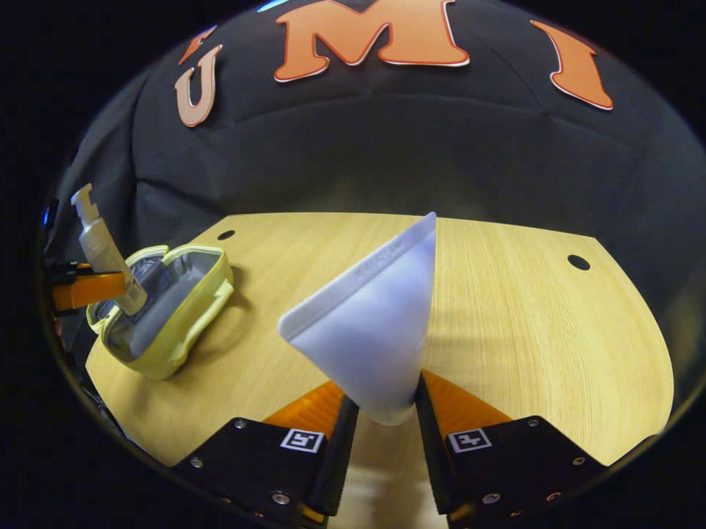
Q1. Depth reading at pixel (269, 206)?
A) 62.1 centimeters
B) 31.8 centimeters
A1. A

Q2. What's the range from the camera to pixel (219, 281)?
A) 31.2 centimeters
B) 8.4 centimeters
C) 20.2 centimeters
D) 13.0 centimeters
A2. A

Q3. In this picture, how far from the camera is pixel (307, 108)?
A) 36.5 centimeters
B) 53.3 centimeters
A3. A

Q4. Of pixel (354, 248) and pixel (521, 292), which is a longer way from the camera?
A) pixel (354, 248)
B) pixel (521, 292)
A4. A

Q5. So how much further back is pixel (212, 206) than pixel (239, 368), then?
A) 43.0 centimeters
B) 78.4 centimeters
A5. A

